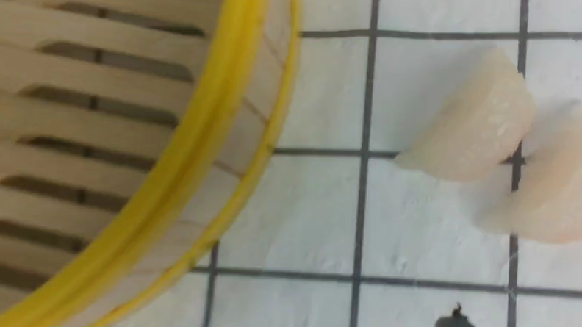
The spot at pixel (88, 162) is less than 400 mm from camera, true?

Yep.

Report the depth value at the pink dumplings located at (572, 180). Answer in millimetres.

213 mm.

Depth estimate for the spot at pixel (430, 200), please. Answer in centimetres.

22.0 cm.

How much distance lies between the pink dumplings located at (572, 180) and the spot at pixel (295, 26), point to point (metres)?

0.106 m.

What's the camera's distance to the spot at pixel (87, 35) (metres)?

0.214 m.

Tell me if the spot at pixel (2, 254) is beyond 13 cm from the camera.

Yep.

